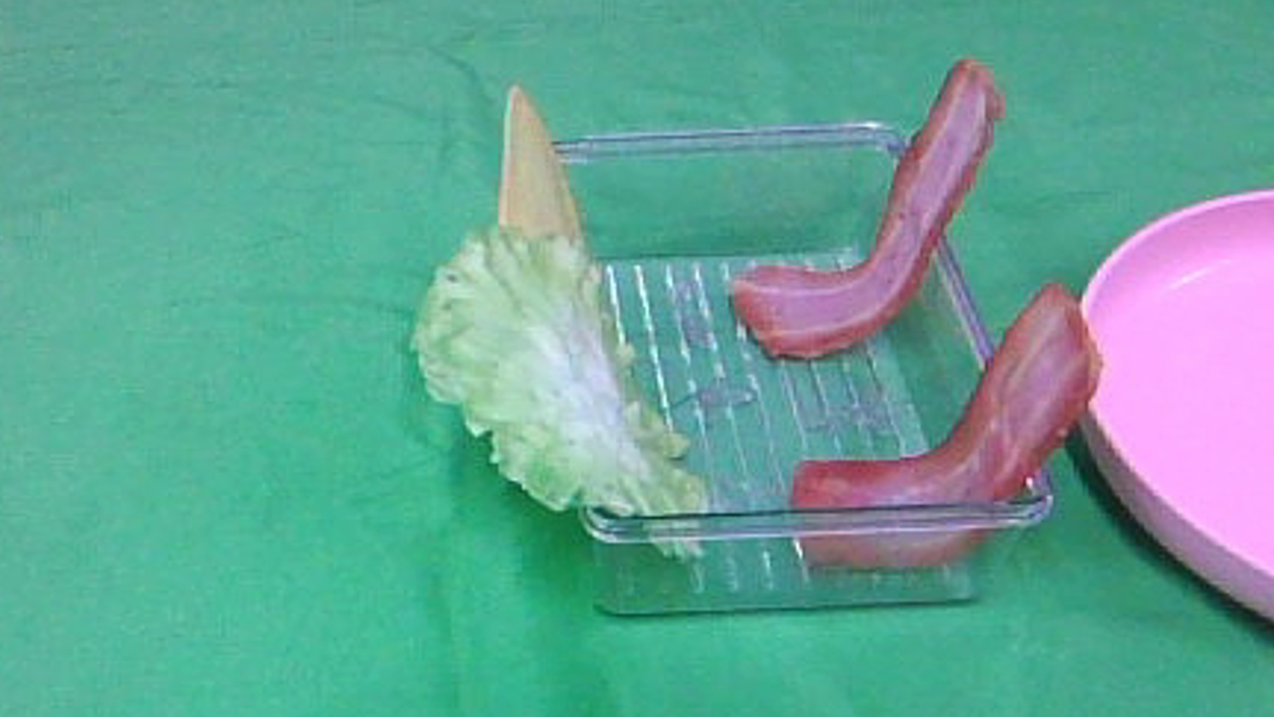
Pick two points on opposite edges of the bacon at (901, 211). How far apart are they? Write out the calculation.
True size ≈ 10.8 cm
Edges: (765, 345), (1002, 114)
Size in pixels = sqrt((1002 - 765)^2 + (345 - 114)^2) = 331 px
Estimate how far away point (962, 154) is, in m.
0.478
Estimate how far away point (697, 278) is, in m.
0.555
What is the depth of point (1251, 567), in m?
0.427
